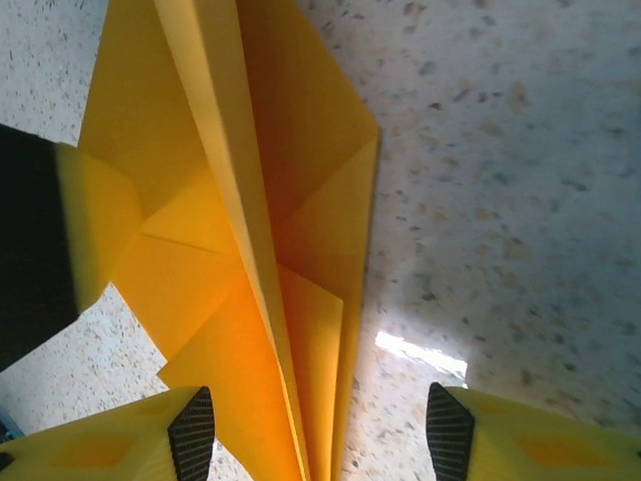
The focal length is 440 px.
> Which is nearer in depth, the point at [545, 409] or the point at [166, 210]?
the point at [545, 409]
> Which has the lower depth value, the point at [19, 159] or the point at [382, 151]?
the point at [19, 159]
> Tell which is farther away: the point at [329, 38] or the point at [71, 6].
the point at [71, 6]
